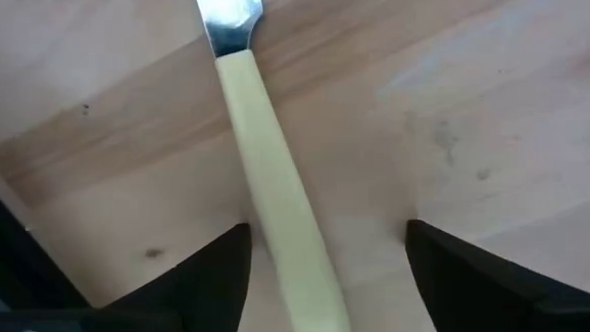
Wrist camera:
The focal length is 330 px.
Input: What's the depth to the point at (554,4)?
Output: Approximately 87 mm
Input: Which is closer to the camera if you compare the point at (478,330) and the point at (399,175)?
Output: The point at (478,330)
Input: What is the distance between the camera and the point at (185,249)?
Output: Approximately 116 mm
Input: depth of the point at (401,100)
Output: Approximately 97 mm
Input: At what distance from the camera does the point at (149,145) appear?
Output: Approximately 106 mm
